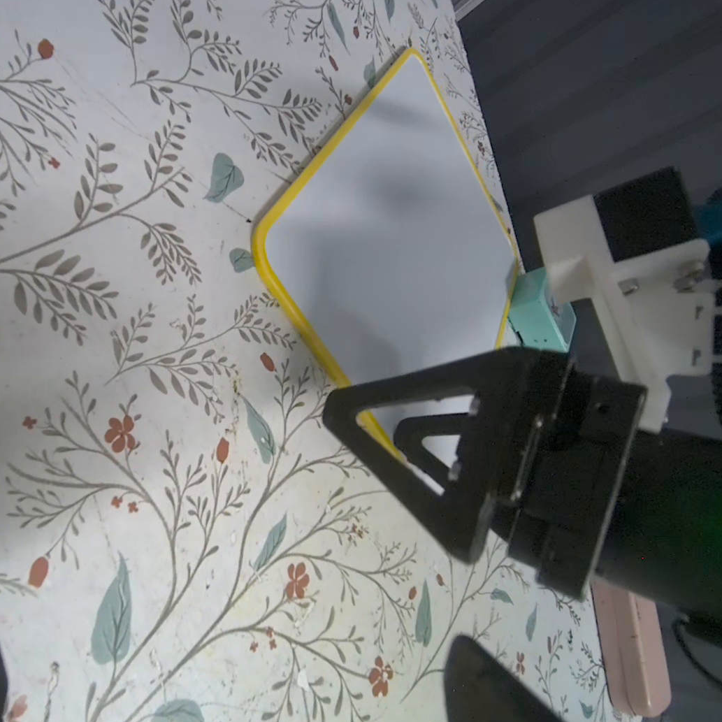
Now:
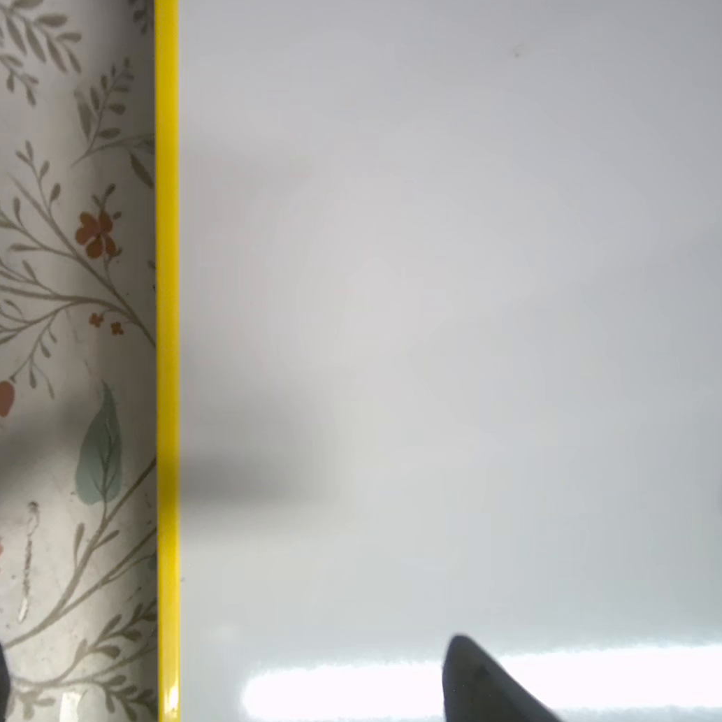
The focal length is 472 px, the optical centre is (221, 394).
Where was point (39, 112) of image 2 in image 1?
[84, 348]
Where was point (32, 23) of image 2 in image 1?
[84, 290]
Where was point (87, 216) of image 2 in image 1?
[114, 420]
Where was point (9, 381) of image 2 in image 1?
[45, 557]
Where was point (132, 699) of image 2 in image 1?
out of view
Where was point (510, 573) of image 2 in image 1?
out of view
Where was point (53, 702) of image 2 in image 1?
out of view
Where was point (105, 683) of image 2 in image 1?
out of view
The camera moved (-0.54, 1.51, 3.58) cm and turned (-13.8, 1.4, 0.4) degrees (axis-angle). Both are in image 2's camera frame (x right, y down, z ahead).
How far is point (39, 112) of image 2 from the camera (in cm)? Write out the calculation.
In image 1: (84, 348)
Lens distortion: small, but non-square pixels can throw off triangulation
Depth by eye ≈ 12.5 cm
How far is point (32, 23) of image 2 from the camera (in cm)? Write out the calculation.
In image 1: (84, 290)
Lens distortion: small, but non-square pixels can throw off triangulation
Depth by eye ≈ 12.4 cm
